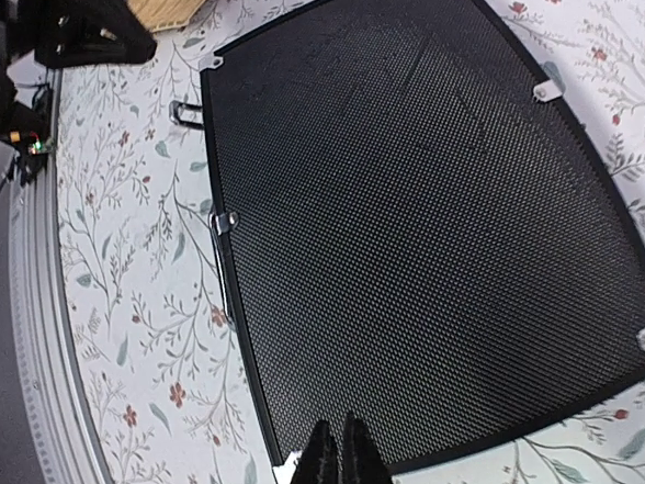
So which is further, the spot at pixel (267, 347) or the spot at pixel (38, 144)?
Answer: spot at pixel (38, 144)
